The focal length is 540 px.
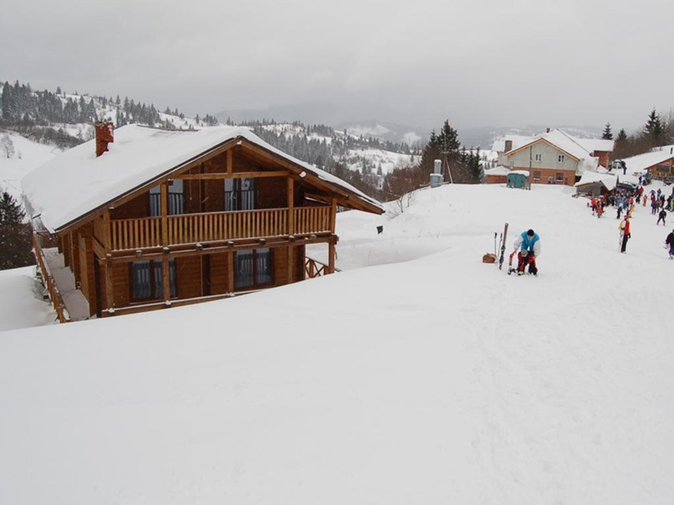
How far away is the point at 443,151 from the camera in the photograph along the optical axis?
257 feet

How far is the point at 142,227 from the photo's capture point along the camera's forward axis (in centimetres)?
1617

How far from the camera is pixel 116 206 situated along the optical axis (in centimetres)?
1560

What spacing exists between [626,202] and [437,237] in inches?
766

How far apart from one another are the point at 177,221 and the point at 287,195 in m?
4.68

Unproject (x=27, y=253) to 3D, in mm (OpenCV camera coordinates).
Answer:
(-32232, 103, 56500)

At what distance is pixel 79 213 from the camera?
15148mm

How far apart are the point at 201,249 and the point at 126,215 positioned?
2.93m

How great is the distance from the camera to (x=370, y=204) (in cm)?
2000

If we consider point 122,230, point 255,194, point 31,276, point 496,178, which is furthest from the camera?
point 496,178

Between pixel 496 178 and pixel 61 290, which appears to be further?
pixel 496 178

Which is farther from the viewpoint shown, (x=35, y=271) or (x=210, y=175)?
(x=35, y=271)

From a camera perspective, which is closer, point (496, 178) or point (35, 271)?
point (35, 271)

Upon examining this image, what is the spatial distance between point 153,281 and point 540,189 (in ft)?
159

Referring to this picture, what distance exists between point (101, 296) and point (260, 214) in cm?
615

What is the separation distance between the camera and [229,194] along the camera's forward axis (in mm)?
19609

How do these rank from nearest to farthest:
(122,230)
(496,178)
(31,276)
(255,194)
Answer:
1. (122,230)
2. (255,194)
3. (31,276)
4. (496,178)

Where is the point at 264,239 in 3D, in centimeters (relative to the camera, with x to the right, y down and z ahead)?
(-248, -46, 1848)

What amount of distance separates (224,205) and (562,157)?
6092cm

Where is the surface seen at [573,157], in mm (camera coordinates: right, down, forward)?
(29813, -11983, 68250)

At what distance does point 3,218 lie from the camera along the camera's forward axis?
61312mm

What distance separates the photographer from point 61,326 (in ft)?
42.0

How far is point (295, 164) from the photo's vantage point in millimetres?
18156
